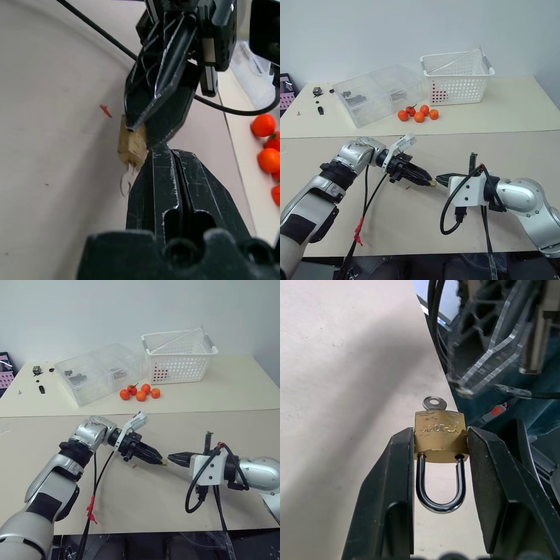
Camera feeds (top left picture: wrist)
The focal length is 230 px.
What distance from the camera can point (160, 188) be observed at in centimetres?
6.7

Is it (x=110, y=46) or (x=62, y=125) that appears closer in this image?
(x=62, y=125)

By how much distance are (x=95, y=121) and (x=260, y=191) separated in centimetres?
27.1

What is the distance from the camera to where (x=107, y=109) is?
0.714 ft

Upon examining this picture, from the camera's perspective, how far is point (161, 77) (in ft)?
0.353

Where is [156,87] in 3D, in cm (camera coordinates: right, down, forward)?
(0.8, -2.4, 10.7)

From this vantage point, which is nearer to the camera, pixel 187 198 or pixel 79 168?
pixel 187 198

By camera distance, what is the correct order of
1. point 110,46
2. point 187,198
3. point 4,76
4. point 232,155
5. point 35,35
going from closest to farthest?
point 187,198 → point 4,76 → point 35,35 → point 110,46 → point 232,155

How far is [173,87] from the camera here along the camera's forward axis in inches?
4.52

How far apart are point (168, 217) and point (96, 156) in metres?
0.138

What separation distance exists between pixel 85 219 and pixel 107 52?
16.9 cm

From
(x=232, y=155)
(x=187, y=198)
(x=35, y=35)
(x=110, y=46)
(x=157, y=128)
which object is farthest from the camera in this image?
(x=232, y=155)

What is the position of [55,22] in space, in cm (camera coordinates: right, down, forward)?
(-8.0, -11.2, 22.2)

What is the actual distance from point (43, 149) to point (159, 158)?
0.116 m

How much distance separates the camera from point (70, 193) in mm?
168

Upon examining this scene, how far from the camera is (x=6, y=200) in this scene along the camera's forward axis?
143mm

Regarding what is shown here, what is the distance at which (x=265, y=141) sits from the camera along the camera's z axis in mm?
406

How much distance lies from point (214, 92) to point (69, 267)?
0.523 ft

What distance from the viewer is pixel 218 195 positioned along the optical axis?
0.217 ft

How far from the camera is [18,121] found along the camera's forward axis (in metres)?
0.165

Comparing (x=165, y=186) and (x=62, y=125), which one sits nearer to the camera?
(x=165, y=186)

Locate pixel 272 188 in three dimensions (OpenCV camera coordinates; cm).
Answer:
(21.6, 7.9, 36.1)

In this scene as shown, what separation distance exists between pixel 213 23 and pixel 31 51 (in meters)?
0.150
